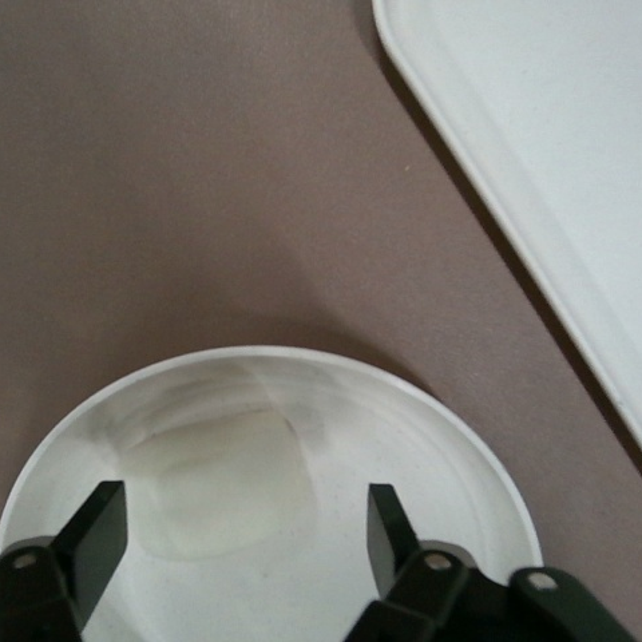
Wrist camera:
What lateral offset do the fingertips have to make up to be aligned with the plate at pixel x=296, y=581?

Right 0.017 m.

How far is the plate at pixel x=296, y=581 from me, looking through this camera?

0.203 m.

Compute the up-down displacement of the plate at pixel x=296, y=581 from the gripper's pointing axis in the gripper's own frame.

Down 0.041 m.

